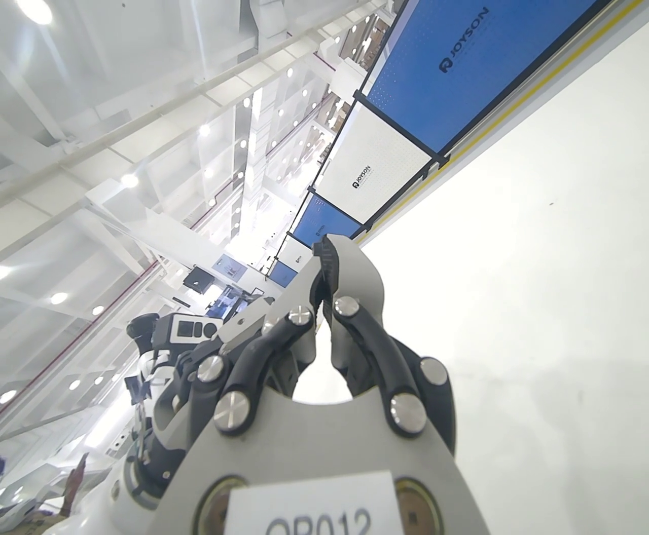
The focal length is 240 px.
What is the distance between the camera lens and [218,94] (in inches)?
229.20

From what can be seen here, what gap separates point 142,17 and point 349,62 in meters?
5.745

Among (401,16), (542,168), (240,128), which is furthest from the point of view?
(240,128)

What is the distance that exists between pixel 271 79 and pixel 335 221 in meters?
5.894

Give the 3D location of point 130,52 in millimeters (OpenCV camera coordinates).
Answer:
(-4018, -4103, 4492)

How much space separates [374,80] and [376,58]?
0.492 feet

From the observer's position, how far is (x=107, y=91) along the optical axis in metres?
4.515

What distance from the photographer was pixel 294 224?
3.852 metres

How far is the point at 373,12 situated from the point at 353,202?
9.063 metres

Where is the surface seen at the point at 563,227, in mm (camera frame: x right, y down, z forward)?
(210, -26, 205)

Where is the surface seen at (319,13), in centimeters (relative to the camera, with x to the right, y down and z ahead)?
(-31.1, -779.1, 725.6)

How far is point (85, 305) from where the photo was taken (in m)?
6.017

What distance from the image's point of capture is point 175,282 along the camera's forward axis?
711.9cm

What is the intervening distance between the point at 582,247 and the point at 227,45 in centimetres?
877.6

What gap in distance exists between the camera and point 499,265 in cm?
24.3

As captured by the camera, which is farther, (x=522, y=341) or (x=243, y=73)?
(x=243, y=73)

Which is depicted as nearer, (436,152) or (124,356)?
(436,152)

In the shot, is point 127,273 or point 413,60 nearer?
point 413,60

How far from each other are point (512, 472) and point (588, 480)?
1.53 inches

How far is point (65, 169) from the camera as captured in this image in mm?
4138

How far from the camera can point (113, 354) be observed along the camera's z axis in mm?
6678

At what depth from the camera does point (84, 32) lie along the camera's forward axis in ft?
12.431

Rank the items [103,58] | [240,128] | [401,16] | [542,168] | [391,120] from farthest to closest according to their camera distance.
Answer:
1. [240,128]
2. [103,58]
3. [391,120]
4. [401,16]
5. [542,168]
